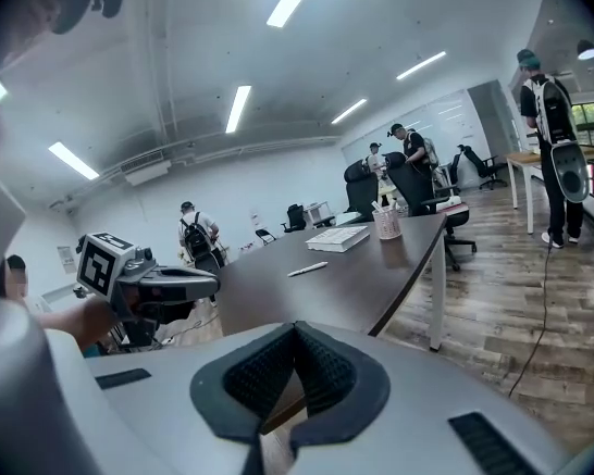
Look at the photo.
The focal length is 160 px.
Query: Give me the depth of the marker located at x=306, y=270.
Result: 556 mm
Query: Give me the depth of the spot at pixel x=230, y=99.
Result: 2817 mm
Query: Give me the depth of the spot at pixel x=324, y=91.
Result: 3725 mm
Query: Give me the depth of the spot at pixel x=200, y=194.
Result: 3570 mm
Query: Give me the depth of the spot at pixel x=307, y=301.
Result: 379 mm
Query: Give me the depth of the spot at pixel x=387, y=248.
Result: 480 mm
